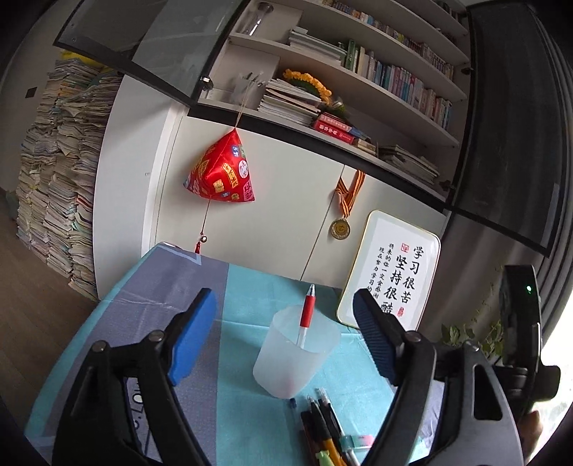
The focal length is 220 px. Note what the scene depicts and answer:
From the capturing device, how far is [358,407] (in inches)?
8.28

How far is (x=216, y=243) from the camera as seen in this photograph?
673mm

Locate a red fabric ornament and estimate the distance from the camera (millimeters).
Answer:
[222,169], 471 millimeters

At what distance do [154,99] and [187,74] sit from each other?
11.7 centimetres

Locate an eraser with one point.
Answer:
(358, 440)

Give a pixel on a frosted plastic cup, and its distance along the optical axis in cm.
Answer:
(295, 353), 18.3 cm

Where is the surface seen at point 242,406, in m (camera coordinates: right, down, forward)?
(-0.049, 0.186, 0.179)

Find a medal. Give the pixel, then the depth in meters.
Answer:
[341, 227], 0.698 meters

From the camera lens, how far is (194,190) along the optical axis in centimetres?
55.8

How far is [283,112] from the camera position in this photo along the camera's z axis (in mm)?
629

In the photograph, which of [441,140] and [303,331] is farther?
[441,140]

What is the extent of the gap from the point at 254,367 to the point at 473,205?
921 millimetres

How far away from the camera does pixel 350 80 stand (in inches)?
24.39

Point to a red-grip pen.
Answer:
[307,312]

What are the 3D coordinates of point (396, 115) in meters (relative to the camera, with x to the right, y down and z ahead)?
(0.455, -0.496, 0.741)

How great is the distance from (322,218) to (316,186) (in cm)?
10.5

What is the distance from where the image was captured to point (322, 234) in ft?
2.326

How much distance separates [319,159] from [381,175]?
231mm

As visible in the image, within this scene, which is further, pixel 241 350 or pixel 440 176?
pixel 440 176

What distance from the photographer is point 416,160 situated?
786 millimetres

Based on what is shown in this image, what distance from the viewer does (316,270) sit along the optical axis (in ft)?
2.455
